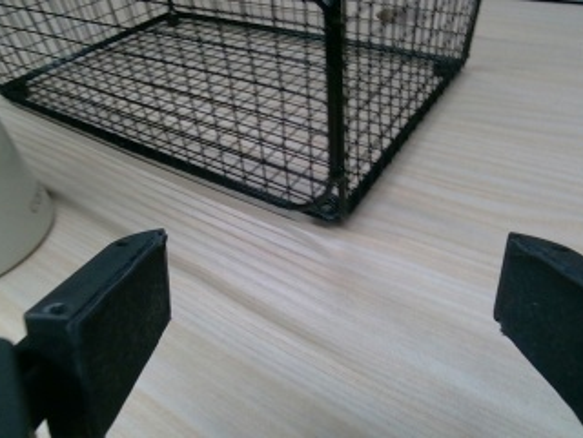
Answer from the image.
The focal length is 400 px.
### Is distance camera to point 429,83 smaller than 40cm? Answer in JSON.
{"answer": true}

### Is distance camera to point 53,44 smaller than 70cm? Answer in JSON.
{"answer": true}

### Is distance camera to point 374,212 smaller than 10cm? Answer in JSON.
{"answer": false}

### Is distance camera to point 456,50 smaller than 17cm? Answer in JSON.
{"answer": false}

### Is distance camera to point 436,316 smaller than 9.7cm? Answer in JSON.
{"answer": false}

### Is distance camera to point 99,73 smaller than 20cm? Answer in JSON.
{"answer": false}

